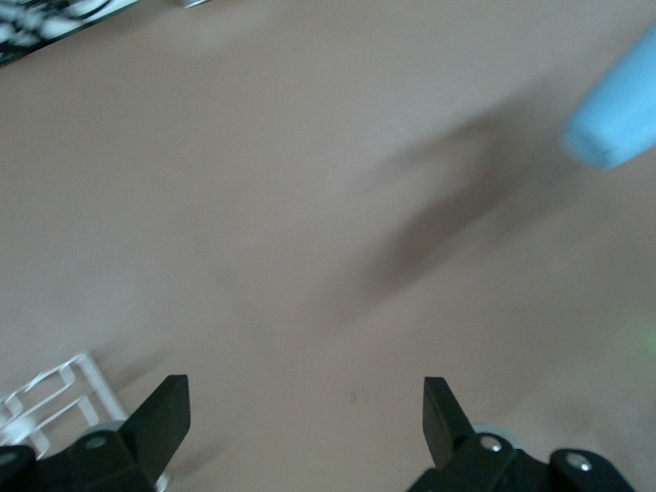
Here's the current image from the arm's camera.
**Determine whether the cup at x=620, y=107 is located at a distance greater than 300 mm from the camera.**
Yes.

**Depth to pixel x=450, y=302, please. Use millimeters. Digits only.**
653

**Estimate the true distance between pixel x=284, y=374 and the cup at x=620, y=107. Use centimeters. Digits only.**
54.2

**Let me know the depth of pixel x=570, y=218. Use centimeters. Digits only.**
69.1

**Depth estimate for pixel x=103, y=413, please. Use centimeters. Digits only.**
56.3

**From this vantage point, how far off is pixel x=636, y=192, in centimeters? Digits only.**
71.4

